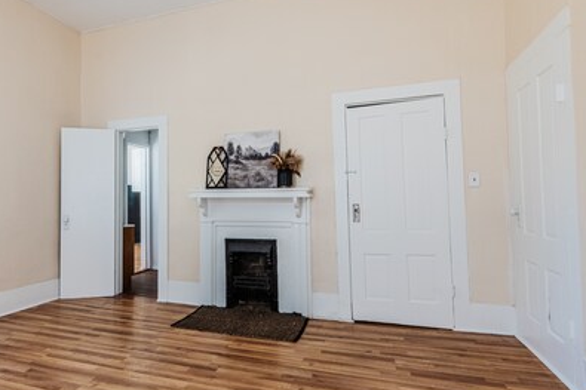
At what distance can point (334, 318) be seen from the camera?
3.72 m

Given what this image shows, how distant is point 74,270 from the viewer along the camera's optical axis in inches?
161

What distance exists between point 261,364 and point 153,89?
3385mm

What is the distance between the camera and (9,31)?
3528 mm

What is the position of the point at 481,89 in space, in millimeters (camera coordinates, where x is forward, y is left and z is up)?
(3591, -1593, 922)

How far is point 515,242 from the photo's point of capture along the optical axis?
337 centimetres

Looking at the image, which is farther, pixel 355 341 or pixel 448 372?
pixel 355 341

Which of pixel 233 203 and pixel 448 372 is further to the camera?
pixel 233 203

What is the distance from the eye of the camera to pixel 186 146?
4.18 meters

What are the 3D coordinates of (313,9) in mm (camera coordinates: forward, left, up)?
(3931, -167, 1918)

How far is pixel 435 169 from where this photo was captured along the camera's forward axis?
11.9 feet

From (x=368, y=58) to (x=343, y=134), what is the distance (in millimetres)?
764

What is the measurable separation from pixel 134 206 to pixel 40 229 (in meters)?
2.24

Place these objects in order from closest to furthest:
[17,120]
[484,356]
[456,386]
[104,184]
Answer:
[456,386]
[484,356]
[17,120]
[104,184]

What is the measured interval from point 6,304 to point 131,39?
11.2ft

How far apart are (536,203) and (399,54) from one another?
1.76m

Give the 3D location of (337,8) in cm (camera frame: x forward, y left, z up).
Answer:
(389, -40, 189)

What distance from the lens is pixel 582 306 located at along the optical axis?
2.36 metres

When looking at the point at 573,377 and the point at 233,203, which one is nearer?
the point at 573,377

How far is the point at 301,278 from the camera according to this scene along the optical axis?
149 inches

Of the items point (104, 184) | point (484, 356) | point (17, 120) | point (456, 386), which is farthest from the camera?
point (104, 184)

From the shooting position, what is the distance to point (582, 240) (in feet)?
7.71

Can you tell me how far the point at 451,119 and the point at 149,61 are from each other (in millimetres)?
3393
